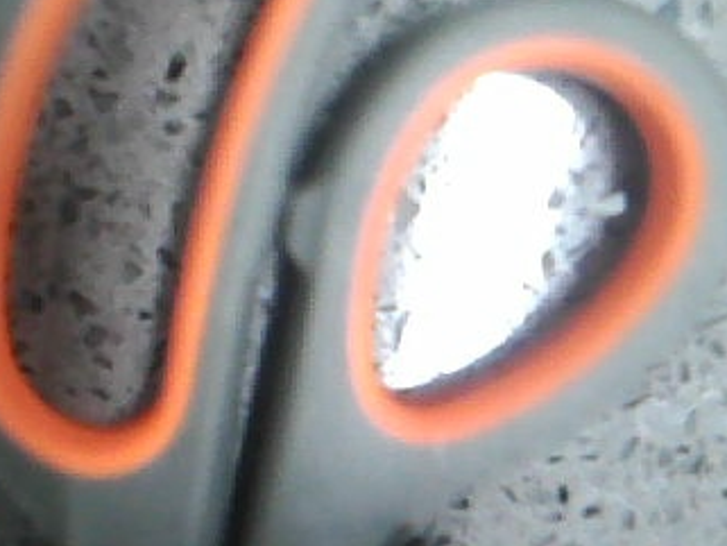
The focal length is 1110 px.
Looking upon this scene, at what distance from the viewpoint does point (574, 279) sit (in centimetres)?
12.7

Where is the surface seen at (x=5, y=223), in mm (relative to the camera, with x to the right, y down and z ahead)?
(-37, -5, 113)

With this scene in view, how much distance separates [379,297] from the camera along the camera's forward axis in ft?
0.41

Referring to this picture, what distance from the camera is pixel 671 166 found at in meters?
0.12

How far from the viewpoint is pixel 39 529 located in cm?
11.5

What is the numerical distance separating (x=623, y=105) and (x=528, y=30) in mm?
14

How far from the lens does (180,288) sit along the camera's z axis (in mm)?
122

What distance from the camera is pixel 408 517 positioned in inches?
4.60

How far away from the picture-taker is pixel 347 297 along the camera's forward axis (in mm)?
114

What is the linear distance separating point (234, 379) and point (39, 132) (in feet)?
0.11

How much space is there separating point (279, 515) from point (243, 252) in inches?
1.10

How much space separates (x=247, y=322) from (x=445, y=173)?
0.03 meters

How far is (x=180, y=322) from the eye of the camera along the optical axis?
4.55 inches

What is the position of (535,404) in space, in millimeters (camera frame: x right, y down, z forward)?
(18, 14, 121)

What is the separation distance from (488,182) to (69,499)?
0.185ft

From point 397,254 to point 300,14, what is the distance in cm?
2.8

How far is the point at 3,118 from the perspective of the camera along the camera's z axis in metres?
0.11

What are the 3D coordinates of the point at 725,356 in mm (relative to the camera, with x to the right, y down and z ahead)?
(40, 9, 130)
